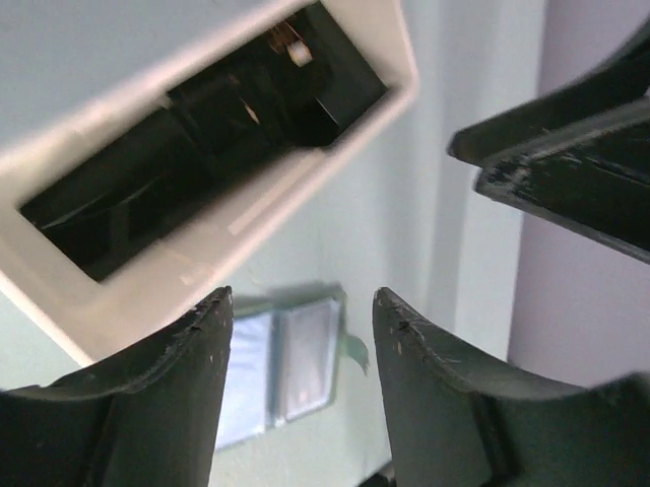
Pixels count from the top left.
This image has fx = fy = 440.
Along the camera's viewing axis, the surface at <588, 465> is 4.2cm out.
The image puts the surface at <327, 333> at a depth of 37.3cm.
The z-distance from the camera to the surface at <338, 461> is 42.0cm.
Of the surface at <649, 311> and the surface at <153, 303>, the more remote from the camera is the surface at <649, 311>.
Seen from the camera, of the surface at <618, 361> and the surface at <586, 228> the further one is the surface at <618, 361>.
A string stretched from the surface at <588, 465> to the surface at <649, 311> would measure 72.1cm.
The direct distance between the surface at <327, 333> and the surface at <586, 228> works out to 25.1cm.
